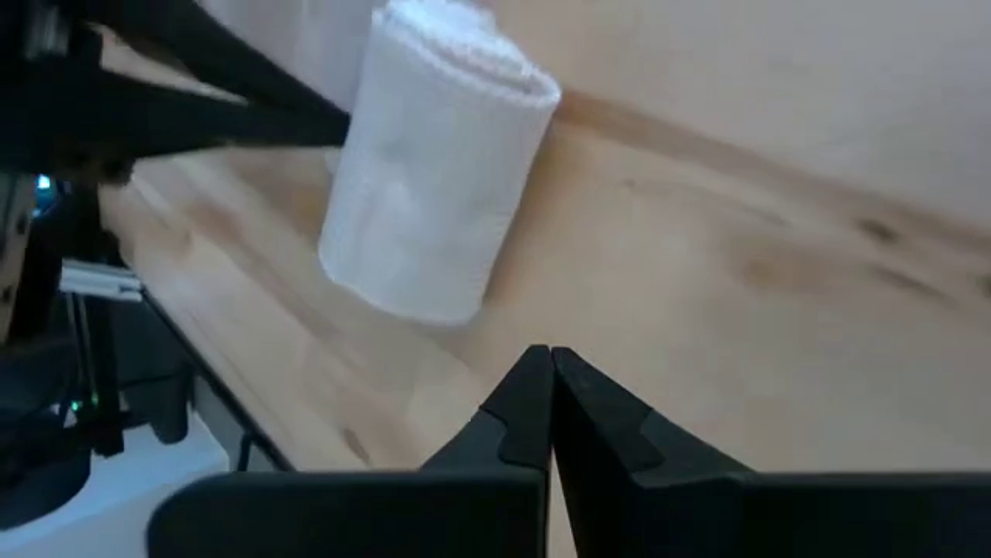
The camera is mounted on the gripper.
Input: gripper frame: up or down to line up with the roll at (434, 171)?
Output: up
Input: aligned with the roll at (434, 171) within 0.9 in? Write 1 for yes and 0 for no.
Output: 0
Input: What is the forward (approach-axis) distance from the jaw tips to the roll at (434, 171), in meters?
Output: 0.043 m
